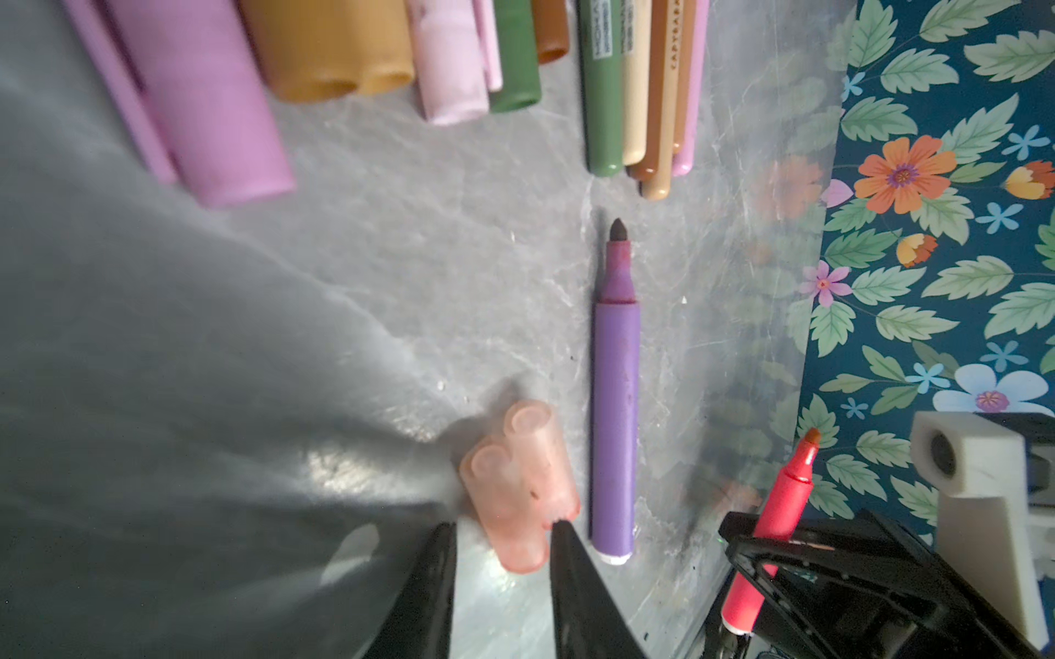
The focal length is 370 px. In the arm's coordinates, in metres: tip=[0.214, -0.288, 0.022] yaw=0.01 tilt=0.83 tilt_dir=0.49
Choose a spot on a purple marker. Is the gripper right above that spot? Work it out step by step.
Purple marker: at (617, 323)
Where the gripper would land: (492, 539)
Gap right in the picture: about 0.053 m
Gap up in the picture: about 0.049 m
Picture right, in the arm's axes = (cos(yaw), sin(yaw)) = (cos(0.01), sin(0.01)) = (1.000, 0.010)
Picture up, in the arm's axes = (-sin(yaw), cos(yaw)) = (-0.010, 1.000)
Move = gap right * picture right + gap up * picture up = 0.053 * (1.000, 0.010) + 0.049 * (-0.010, 1.000) = (0.053, 0.050) m
Goal = tip + move = (0.214, -0.288) + (0.053, 0.050) = (0.267, -0.238) m
Distance to move = sqrt(0.053^2 + 0.050^2) = 0.073 m
Lined up (within 0.02 m)? 0.073 >= 0.02, so no
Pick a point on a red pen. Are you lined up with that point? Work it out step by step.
Red pen: at (789, 497)
Where the gripper would land: (492, 539)
Gap right in the picture: about 0.174 m
Gap up in the picture: about -0.041 m (measured in the arm's xy plane; from this camera angle, the point appears above the landing spot)
Picture right, in the arm's axes = (cos(yaw), sin(yaw)) = (cos(0.01), sin(0.01)) = (1.000, 0.010)
Picture up, in the arm's axes = (-sin(yaw), cos(yaw)) = (-0.010, 1.000)
Move = gap right * picture right + gap up * picture up = 0.174 * (1.000, 0.010) + (-0.041) * (-0.010, 1.000) = (0.174, -0.039) m
Goal = tip + move = (0.214, -0.288) + (0.174, -0.039) = (0.388, -0.327) m
Distance to move = sqrt(0.174^2 + (-0.039)^2) = 0.178 m
Lined up (within 0.02 m)? 0.178 >= 0.02, so no
